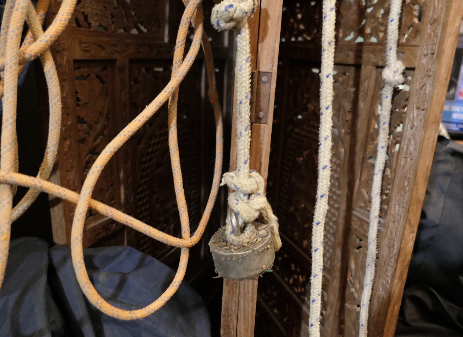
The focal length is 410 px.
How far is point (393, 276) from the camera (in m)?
0.600
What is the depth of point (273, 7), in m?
0.444
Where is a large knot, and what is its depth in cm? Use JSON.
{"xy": [250, 206], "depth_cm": 45.3}
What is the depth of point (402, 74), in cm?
56.8
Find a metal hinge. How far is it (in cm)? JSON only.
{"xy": [260, 96], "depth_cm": 46.8}
